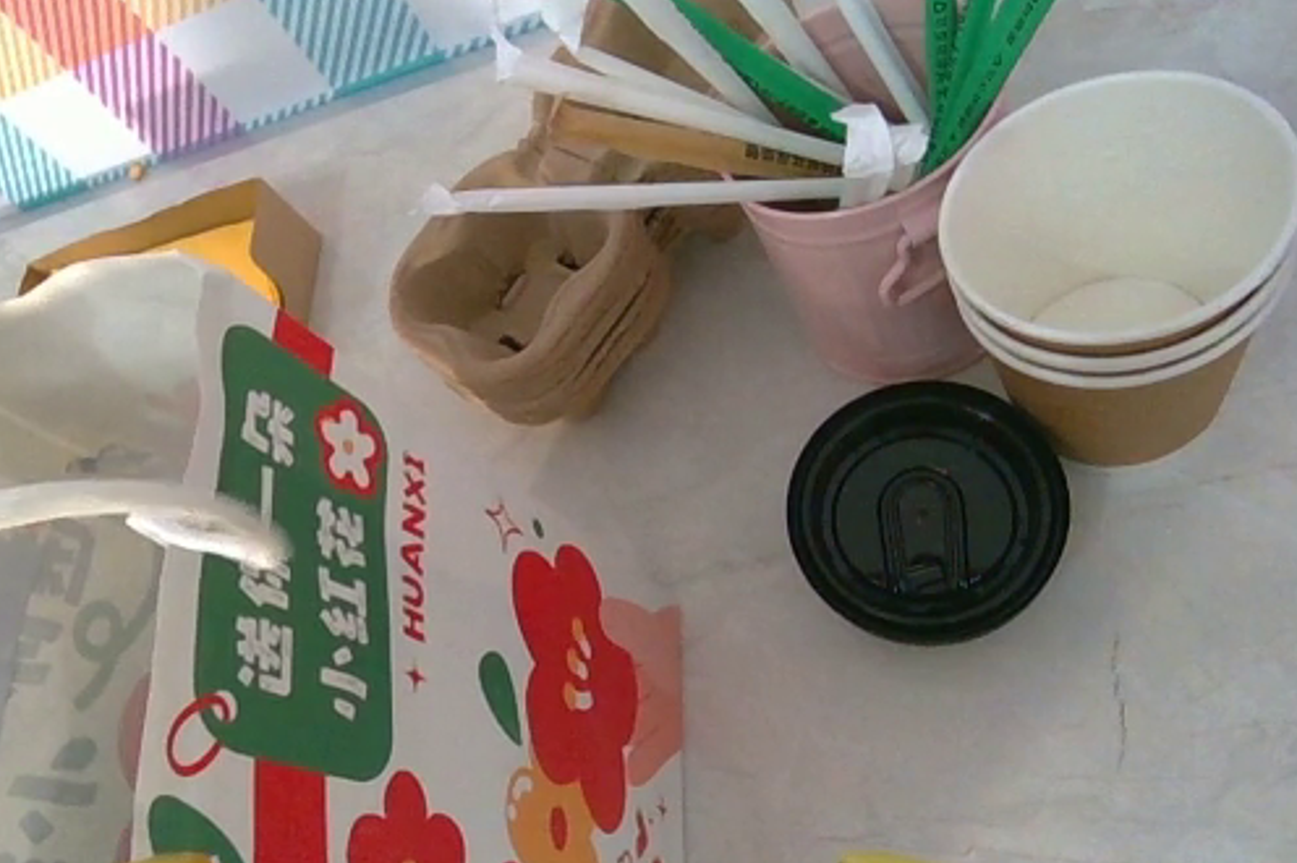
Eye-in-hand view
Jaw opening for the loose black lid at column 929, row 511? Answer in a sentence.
From the image, the width of the loose black lid at column 929, row 511 is estimated at 3.5 in.
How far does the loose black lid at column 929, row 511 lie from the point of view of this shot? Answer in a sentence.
From the lens, the loose black lid at column 929, row 511 is about 14.3 in away.
